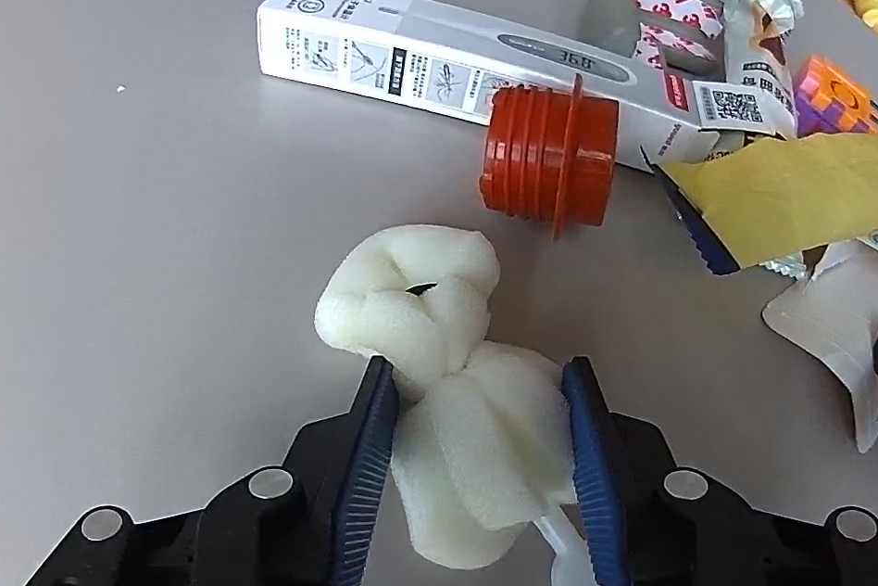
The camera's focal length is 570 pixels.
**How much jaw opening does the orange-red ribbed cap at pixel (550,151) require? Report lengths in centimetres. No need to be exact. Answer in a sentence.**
Side to side, the width of the orange-red ribbed cap at pixel (550,151) is about 3 cm.

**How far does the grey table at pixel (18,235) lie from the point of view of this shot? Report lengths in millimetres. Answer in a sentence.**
The camera sees the grey table at pixel (18,235) at a depth of 121 mm.

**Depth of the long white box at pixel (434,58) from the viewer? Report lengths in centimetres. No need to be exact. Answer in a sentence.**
The long white box at pixel (434,58) is at a depth of 16 cm.

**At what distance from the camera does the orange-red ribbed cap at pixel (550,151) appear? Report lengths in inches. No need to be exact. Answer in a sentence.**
Relative to the camera, the orange-red ribbed cap at pixel (550,151) sits at a depth of 5 in.

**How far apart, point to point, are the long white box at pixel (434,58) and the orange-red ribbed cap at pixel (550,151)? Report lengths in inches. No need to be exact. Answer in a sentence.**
The distance of the long white box at pixel (434,58) from the orange-red ribbed cap at pixel (550,151) is about 2 in.

